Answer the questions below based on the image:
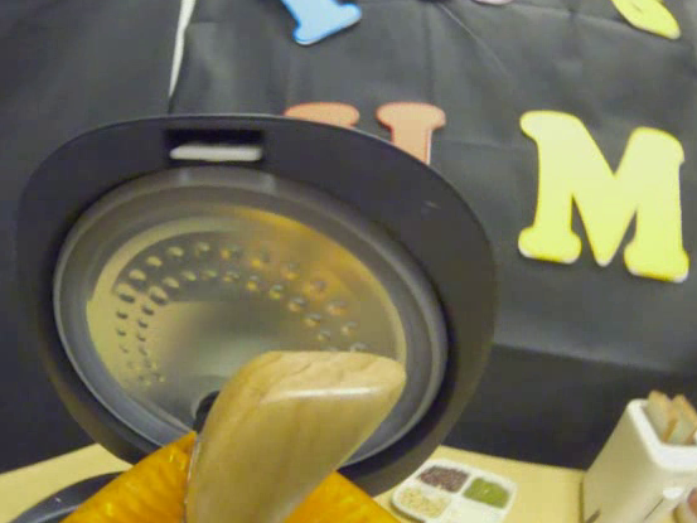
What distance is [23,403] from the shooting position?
23.09 inches

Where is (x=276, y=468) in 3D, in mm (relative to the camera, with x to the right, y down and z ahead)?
(-11, 45, 69)

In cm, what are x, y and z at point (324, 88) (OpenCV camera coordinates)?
(-2.8, -41.8, 80.9)

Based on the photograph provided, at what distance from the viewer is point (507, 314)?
27.48 inches

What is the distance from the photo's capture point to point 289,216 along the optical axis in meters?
0.15

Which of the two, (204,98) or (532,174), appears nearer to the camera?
(532,174)

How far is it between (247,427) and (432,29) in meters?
0.96

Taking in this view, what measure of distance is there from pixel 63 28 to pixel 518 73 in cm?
104.5

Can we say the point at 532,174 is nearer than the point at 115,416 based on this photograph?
No

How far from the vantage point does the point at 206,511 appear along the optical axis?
0.07m

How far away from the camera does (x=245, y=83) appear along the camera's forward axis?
856 mm

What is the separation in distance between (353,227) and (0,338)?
835 millimetres

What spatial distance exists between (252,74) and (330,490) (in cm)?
96.7

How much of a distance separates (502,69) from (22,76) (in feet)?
3.48

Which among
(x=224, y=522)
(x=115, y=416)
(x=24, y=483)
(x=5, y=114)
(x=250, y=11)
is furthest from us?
(x=250, y=11)

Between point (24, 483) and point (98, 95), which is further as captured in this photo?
point (98, 95)

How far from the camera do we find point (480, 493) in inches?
17.62

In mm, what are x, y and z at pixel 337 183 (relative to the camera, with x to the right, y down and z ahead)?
(-3, -30, 140)

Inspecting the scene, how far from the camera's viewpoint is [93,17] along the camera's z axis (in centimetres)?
70.3

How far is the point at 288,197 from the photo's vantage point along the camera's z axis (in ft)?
0.47

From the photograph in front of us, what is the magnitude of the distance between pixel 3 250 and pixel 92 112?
1.428 ft

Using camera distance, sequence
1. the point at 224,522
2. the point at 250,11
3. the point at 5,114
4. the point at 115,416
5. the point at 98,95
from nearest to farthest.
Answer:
the point at 224,522
the point at 115,416
the point at 5,114
the point at 98,95
the point at 250,11

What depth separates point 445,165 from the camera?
74.6cm
